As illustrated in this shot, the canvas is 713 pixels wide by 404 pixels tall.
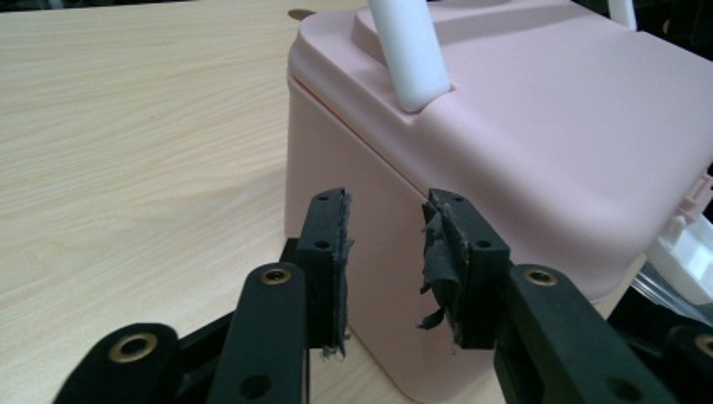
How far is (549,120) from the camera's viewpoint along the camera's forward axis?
0.120 m

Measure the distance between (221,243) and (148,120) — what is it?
0.152 metres

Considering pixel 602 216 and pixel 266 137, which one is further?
pixel 266 137

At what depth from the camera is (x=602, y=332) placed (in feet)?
0.182

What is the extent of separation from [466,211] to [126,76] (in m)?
0.388

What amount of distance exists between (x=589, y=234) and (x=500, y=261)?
40 millimetres

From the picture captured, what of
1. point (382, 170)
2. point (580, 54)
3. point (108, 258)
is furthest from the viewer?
point (108, 258)

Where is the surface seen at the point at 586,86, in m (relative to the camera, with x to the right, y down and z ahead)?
(0.085, -0.043, 0.134)

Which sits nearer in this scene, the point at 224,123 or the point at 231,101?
the point at 224,123

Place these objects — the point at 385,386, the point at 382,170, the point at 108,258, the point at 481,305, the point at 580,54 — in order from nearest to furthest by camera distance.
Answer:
the point at 481,305 → the point at 382,170 → the point at 580,54 → the point at 385,386 → the point at 108,258

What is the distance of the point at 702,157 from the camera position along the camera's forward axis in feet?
0.406

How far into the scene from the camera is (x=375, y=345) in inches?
7.75

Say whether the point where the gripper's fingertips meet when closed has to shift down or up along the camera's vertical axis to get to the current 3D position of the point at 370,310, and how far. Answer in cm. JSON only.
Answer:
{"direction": "down", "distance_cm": 4.8}

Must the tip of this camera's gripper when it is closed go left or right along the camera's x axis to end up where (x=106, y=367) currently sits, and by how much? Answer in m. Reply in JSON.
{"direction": "left", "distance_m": 0.047}

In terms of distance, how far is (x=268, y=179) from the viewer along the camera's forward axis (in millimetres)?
293

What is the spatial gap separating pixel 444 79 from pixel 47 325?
0.229 metres

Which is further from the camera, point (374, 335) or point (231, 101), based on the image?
point (231, 101)

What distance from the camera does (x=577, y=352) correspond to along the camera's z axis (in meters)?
0.052

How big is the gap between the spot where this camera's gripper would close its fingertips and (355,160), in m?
0.042

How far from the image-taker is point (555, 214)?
98mm

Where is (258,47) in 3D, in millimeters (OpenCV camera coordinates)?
(-120, -188, 444)

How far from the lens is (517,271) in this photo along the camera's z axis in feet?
0.230

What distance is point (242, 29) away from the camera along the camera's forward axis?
473 mm

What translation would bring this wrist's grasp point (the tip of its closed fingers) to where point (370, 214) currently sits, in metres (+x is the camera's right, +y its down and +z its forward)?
(-0.004, -0.002, 0.040)

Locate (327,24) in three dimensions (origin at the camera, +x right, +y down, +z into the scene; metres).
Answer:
(-0.013, -0.077, 0.158)

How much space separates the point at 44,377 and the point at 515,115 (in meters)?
0.238

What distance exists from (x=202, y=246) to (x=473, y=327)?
206 millimetres
